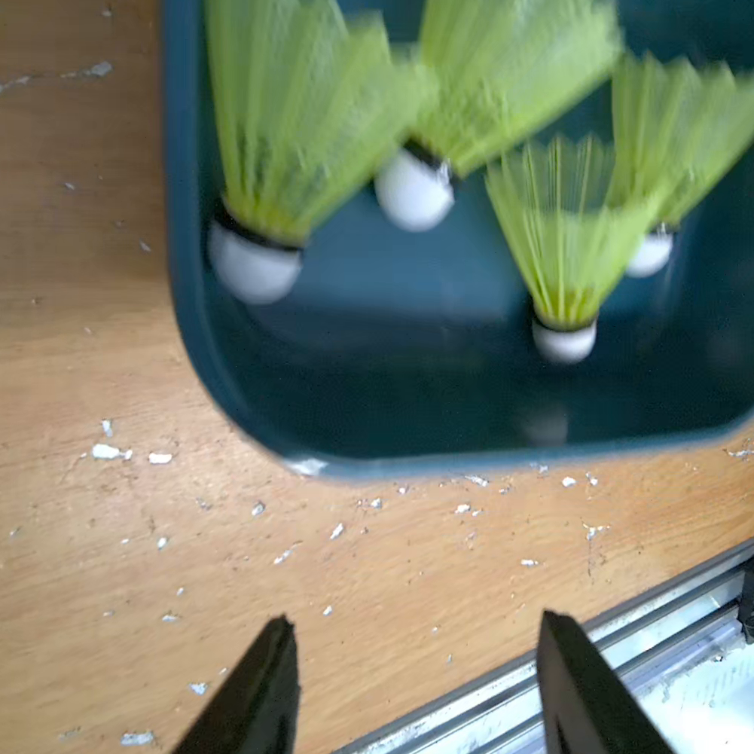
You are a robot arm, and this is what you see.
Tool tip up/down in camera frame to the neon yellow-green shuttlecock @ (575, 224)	up
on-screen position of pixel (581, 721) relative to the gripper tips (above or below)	below
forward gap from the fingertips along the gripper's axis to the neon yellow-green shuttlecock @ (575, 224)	4.7 inches
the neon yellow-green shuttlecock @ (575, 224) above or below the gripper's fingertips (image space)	above
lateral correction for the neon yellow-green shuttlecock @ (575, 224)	right by 2.4 inches
